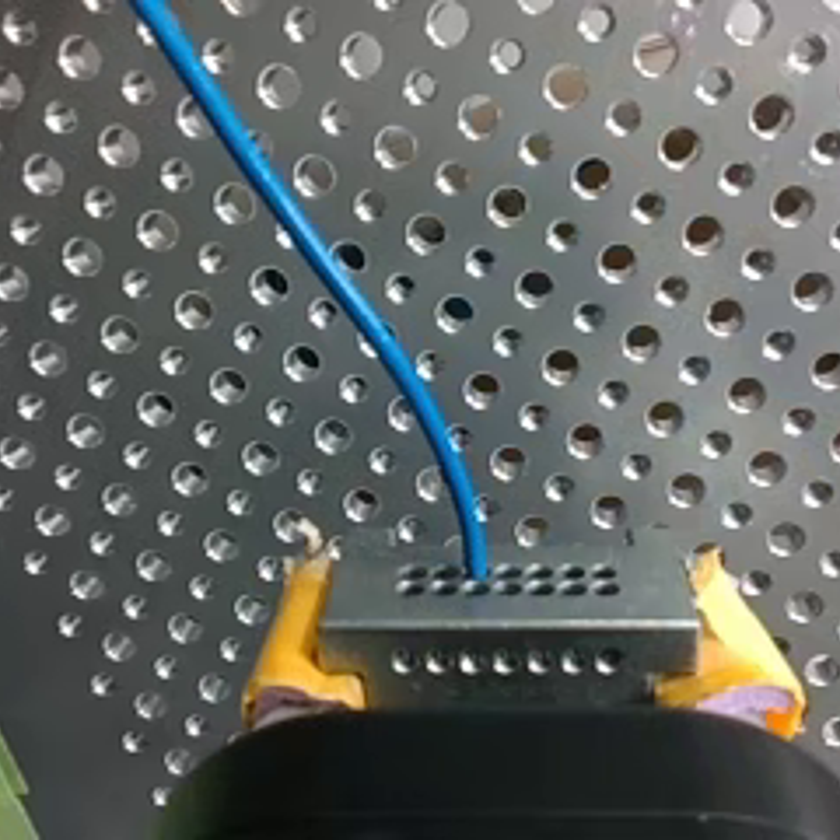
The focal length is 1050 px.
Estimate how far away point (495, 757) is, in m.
0.083
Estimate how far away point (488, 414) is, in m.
0.258
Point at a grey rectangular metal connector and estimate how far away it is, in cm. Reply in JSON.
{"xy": [561, 631], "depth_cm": 11.0}
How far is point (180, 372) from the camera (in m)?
0.260
